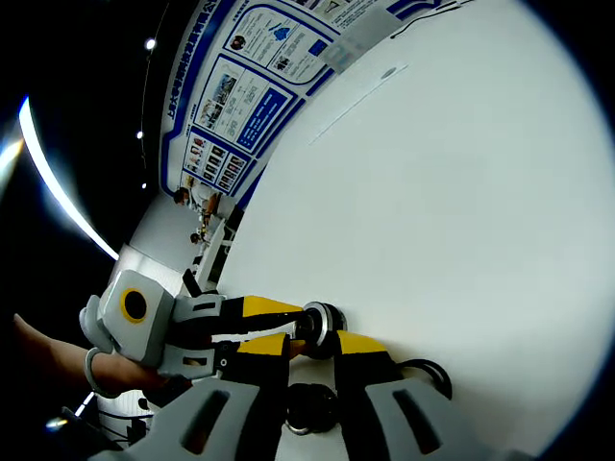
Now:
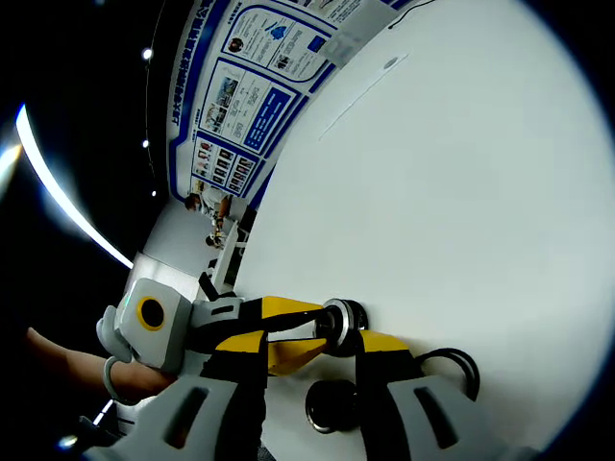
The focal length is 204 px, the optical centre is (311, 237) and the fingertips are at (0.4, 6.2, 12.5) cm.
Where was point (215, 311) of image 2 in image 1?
[197, 307]
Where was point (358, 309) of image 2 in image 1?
[338, 313]
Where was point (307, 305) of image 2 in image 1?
[288, 307]
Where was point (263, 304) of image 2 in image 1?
[245, 303]
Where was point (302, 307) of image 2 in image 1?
[282, 308]
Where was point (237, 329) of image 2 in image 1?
[219, 327]
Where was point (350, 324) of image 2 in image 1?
[328, 327]
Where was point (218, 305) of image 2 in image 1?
[200, 302]
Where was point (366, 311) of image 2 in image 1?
[346, 316]
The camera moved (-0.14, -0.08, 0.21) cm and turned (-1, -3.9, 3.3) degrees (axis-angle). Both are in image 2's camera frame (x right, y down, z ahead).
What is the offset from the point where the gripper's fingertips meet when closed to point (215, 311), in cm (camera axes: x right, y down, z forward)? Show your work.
Match in image 1: (197, 307)
Lens distortion: too large to triangulate
Depth ≈ 16.4 cm
Right of the camera ≈ -8.8 cm
Down from the camera ≈ 6.8 cm
From the fingertips = (right, down, depth) - fingertips = (-8.8, 6.8, 16.4) - (0.4, 6.2, 12.5) = (-9.2, 0.6, 3.9) cm
Would the fingertips close on that exact spot? no
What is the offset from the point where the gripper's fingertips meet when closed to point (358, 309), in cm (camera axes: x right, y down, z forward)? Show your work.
Match in image 1: (338, 313)
Lens distortion: small
Corrected for the turn = (338, 313) rotated by (1, 3.9, -3.3) degrees = (356, 308)
Disparity in x = 356 - 358 = -2 px, too small to triangulate
Depth ≈ 13.2 cm
Right of the camera ≈ 3.3 cm
Down from the camera ≈ 5.0 cm
From the fingertips = (right, down, depth) - fingertips = (3.3, 5.0, 13.2) - (0.4, 6.2, 12.5) = (2.9, -1.2, 0.7) cm
Would the fingertips close on that exact spot? maybe
